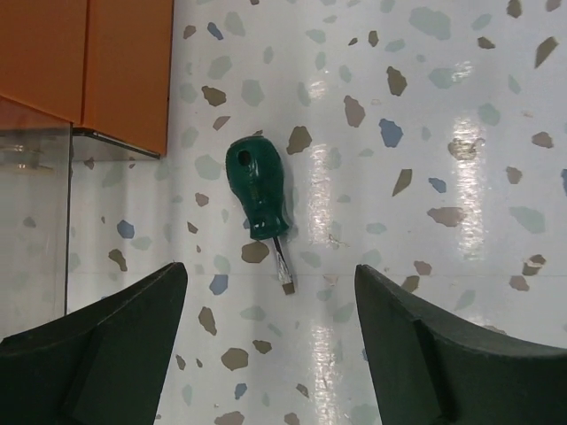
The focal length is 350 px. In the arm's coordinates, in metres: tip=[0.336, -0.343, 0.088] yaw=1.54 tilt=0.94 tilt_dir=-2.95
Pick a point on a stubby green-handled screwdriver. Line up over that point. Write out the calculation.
Stubby green-handled screwdriver: at (254, 168)
Spot straight below the gripper: (306, 261)
Error right in the picture ~ -0.023 m
Error up in the picture ~ 0.053 m
Picture right, in the arm's axes = (cos(yaw), sin(yaw)) = (cos(1.54), sin(1.54)) = (0.031, 1.000)
Picture up, in the arm's axes = (-sin(yaw), cos(yaw)) = (-1.000, 0.031)
Move = error right * picture right + error up * picture up = -0.023 * (0.031, 1.000) + 0.053 * (-1.000, 0.031) = (-0.054, -0.021) m
Goal = tip + move = (0.336, -0.343) + (-0.054, -0.021) = (0.282, -0.364) m
Length of the move = sqrt((-0.054)**2 + (-0.021)**2) = 0.058 m
Lined up already (within 0.02 m)? 0.058 >= 0.02, so no
